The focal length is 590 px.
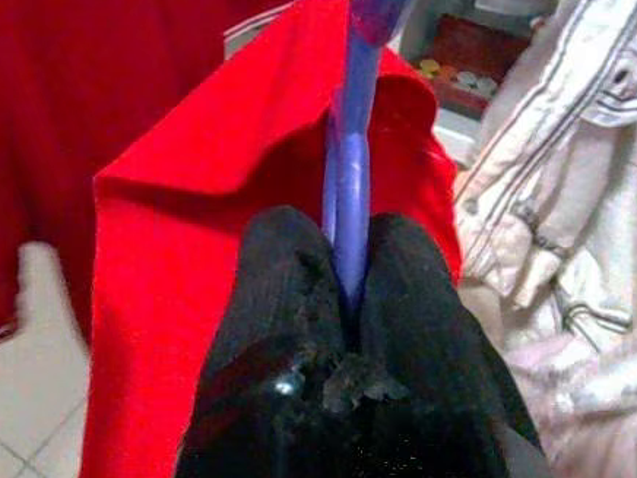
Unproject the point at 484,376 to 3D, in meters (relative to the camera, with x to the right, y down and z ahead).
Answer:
(0.017, 0.014, 0.063)

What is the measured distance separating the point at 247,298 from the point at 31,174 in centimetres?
31.3

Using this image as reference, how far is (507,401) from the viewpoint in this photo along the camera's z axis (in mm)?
65

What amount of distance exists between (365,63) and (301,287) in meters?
0.029

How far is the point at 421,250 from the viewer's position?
3.14 inches

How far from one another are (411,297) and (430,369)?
10mm

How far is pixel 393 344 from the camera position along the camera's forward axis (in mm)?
67

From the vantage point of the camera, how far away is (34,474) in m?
0.803

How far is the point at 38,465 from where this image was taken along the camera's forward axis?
31.86 inches

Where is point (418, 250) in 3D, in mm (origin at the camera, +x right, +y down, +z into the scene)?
(13, 1, 79)

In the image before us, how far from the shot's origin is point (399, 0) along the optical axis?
0.066 meters

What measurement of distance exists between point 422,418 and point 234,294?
0.088 ft

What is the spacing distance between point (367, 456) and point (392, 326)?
15 millimetres

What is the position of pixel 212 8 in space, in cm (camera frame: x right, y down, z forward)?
(-8.1, -17.6, 43.9)

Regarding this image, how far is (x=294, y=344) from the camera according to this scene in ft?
0.206

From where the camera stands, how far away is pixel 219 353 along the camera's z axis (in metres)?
0.066

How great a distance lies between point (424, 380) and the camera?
63 mm

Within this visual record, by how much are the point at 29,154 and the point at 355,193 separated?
30.1 cm
